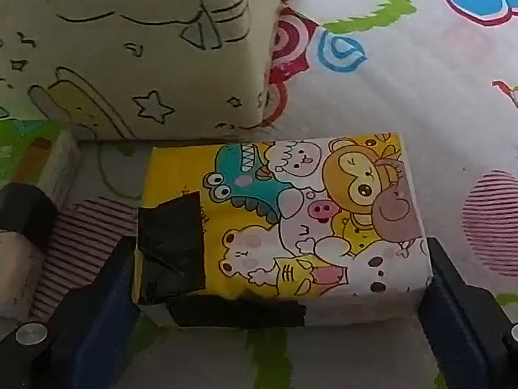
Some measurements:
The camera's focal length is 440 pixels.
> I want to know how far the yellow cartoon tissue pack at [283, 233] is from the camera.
10.7 centimetres
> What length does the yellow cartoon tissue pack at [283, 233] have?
7.1 centimetres
